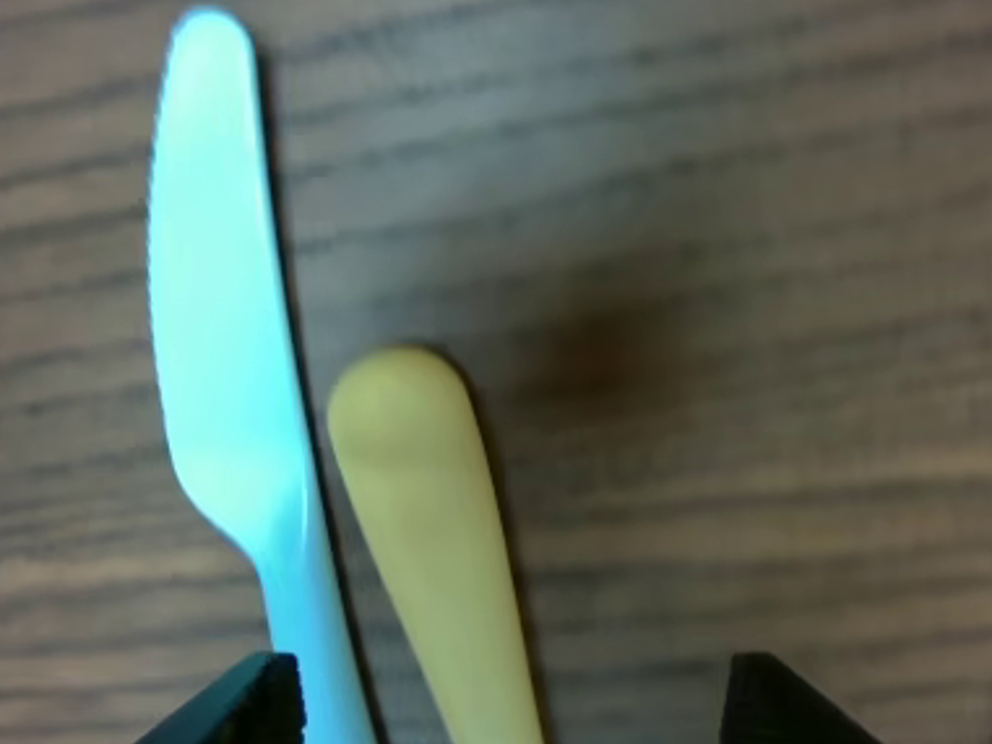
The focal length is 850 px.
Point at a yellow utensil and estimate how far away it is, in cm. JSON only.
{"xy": [404, 420], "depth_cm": 13.5}
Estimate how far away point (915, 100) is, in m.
0.128
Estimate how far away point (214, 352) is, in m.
0.133
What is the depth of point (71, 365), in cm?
13.3
